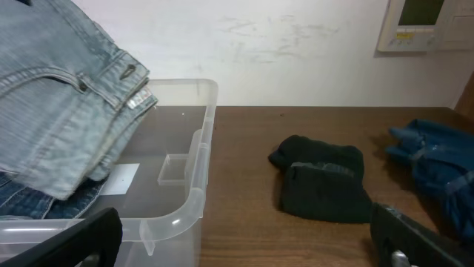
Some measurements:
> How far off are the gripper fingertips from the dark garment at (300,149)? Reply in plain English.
roughly 31.2 cm
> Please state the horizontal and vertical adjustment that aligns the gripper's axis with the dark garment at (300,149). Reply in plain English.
It's 10.4 cm right and 11.5 cm down.
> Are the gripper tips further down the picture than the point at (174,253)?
No.
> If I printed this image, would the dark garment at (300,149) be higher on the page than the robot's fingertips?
Yes.
